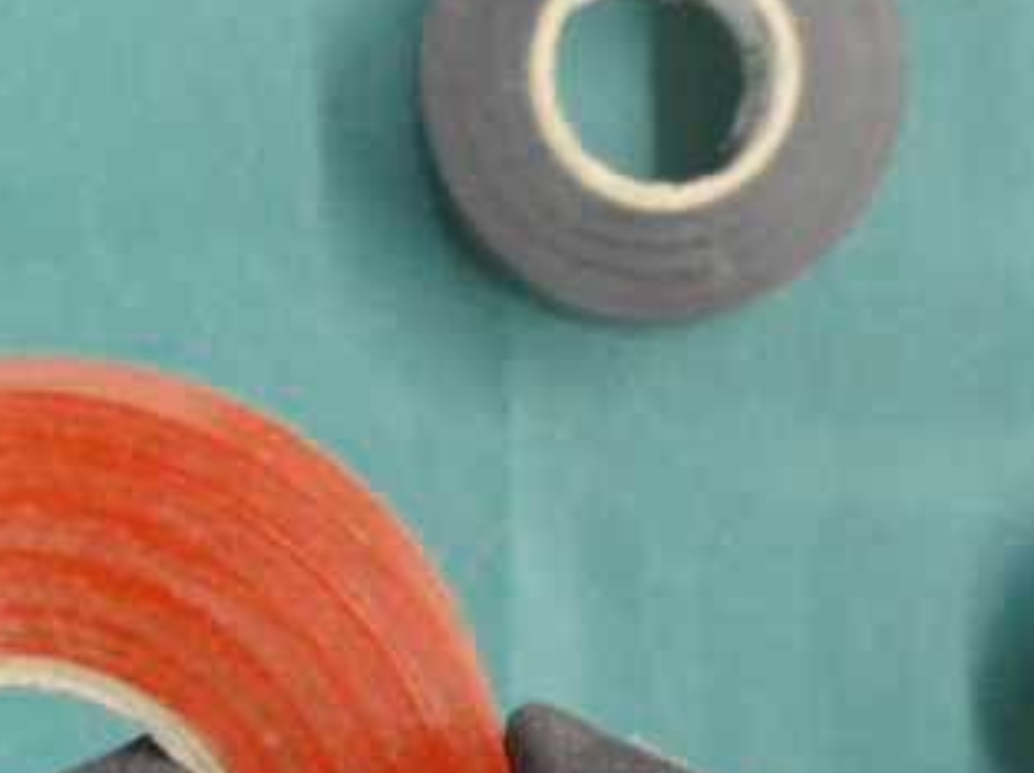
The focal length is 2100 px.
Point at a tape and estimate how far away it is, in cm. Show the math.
Pixel: (616, 242)
Endpoints: (427, 115), (900, 115)
Size in pixels = 900 - 427 = 473 px
Real size ~ 6.6 cm
Distance = focal length * real size / size in pixels = 2100 * 6.6 / 473 = 29.3 cm
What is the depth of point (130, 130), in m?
0.304
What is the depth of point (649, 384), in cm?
31.1
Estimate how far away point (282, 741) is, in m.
0.142
